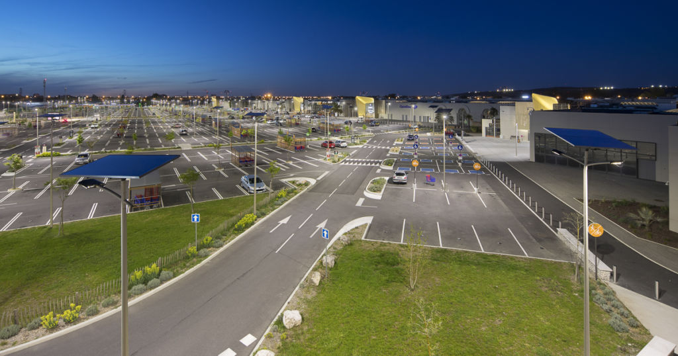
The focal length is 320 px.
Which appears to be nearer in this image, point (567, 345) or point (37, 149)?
point (567, 345)

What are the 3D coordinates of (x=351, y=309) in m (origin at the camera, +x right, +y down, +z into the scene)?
(0.63, 6.42, 15.59)

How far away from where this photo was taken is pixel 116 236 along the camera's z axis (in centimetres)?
2466

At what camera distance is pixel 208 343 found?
44.1 feet

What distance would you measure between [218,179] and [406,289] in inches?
1342

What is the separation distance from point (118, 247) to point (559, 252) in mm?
30790

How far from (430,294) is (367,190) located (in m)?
21.4

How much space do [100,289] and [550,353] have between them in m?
21.5

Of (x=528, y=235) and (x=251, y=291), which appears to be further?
(x=528, y=235)

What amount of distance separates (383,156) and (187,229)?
44.8 meters

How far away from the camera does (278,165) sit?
53688 millimetres

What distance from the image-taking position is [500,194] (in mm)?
36562

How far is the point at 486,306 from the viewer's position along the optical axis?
51.4 feet

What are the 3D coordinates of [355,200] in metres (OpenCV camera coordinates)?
(1.74, 2.45, 34.25)

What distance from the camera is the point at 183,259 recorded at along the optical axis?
20.9m

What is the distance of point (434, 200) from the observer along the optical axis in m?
34.8

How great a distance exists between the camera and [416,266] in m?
18.6

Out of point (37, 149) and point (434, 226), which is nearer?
point (434, 226)

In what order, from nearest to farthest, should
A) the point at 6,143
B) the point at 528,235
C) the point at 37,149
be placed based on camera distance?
the point at 528,235 < the point at 37,149 < the point at 6,143

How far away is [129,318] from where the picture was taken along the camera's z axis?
49.4 ft

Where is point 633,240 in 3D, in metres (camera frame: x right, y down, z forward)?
(21.69, 4.61, 23.52)

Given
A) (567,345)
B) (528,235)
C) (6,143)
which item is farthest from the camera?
(6,143)

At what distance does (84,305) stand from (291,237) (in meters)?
12.7
